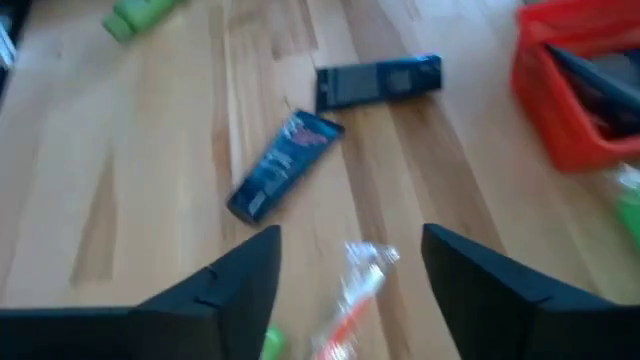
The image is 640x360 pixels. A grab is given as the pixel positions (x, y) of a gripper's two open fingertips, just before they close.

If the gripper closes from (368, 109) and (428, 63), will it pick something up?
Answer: No

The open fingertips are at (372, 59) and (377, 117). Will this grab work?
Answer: Yes

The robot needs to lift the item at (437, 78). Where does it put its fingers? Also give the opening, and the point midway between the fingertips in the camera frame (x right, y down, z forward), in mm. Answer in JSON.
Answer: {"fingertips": [[371, 53], [387, 123]], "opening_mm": 72, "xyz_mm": [43, -76, 263]}

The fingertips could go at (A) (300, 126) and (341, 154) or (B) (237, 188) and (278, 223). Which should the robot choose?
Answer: B

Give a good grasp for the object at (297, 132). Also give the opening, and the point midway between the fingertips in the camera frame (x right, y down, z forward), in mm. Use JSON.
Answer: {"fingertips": [[258, 146], [315, 183]], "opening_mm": 56, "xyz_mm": [-31, -12, 244]}

